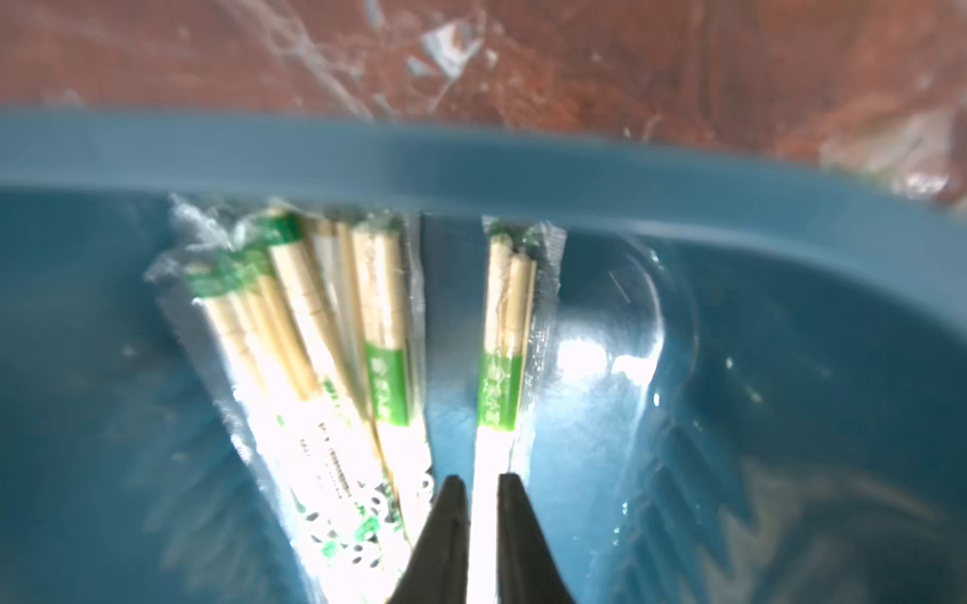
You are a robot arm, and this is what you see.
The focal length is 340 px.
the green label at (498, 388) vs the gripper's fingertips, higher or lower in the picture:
Higher.
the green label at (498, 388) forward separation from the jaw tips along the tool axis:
1.8 cm.
